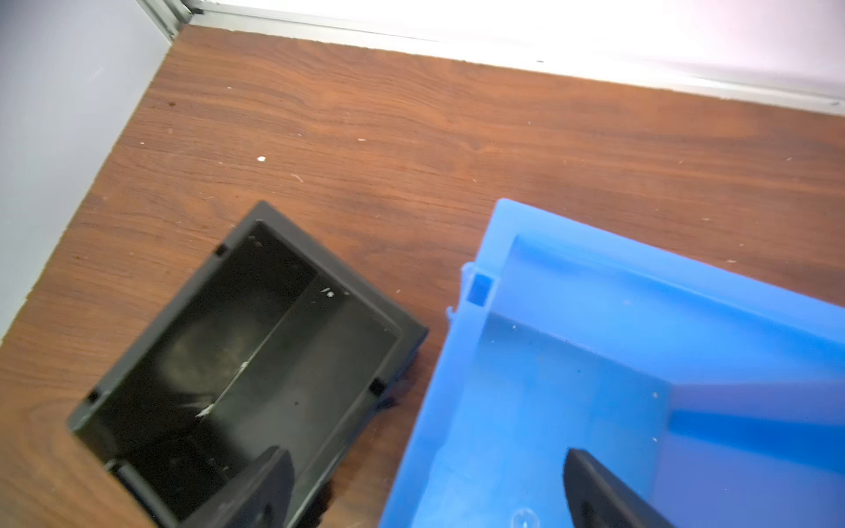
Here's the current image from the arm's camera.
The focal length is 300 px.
What's the left-right separation from the fingertips to the blue plastic bin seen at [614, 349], in millimetres? A rough figure will do. Digits only. Count right as positive.
Answer:
+120
Please estimate how far the blue plastic bin lies ahead of the gripper tips along its pointing axis. Use millimetres. A rough figure will do. Digits only.
Answer:
87
